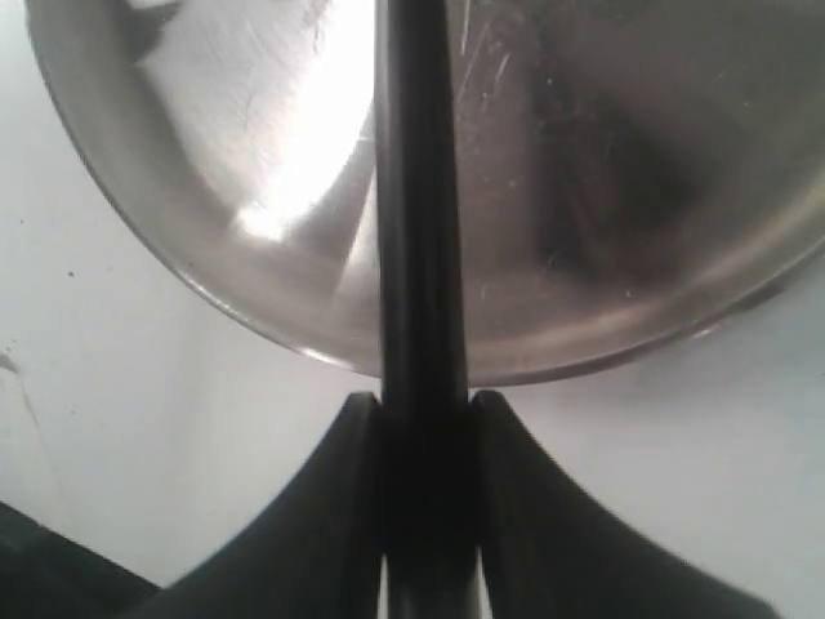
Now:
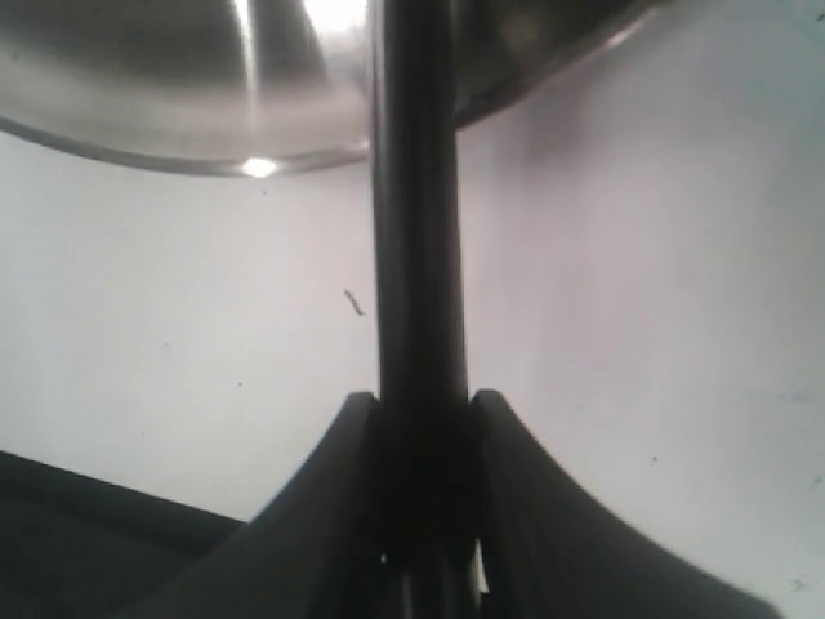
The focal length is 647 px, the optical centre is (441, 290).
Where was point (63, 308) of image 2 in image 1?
[232, 461]
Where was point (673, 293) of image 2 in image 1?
[716, 536]
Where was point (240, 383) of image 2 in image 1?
hidden
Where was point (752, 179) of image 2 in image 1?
[774, 463]
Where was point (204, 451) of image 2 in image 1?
hidden
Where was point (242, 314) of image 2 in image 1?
hidden
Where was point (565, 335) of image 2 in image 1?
hidden
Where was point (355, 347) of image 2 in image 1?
hidden
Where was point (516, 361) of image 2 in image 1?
hidden
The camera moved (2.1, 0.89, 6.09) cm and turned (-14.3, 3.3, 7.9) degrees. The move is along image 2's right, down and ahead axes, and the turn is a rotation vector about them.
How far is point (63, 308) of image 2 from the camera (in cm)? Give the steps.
In image 1: (232, 461)
Lens distortion: small
Corrected for the turn = (232, 461) rotated by (14.3, -3.3, -7.9) degrees = (213, 327)
Disparity in x = 213 - 63 = 150 px
Pixels from centre = 213 - 441 = -228 px
Depth = (focal length · move right - pixels from centre · move ahead) / disparity = (647 · 2.1 - (-228) · 6.09) / 150 = (1358.7 - (-1388.52)) / 150 = 2747.22 / 150 = 18.3 cm
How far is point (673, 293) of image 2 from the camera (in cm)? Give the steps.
In image 1: (716, 536)
Lens distortion: too large to triangulate
Estimated depth ≈ 13.5 cm
